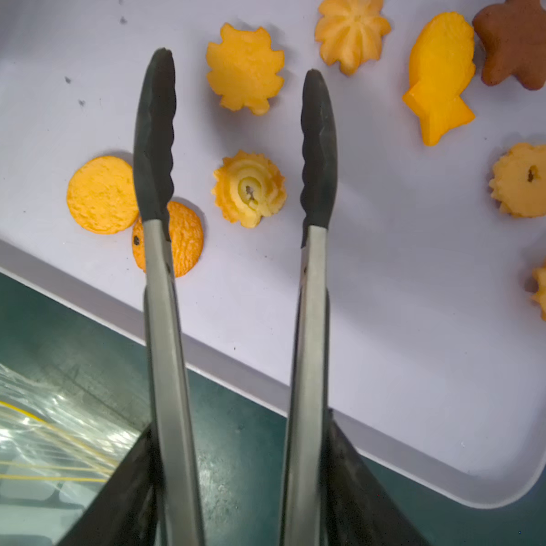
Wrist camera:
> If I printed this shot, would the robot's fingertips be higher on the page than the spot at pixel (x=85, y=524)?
Yes.
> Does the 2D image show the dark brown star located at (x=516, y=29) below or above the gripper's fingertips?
The dark brown star located at (x=516, y=29) appears above the gripper's fingertips in the 2D image.
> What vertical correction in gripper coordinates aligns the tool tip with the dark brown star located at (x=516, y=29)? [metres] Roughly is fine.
It's 0.12 metres up in the gripper's frame.
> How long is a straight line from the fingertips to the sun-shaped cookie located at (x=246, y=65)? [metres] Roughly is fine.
Around 0.17 metres, I'd say.
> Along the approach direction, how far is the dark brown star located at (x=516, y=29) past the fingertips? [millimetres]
Approximately 141 millimetres.
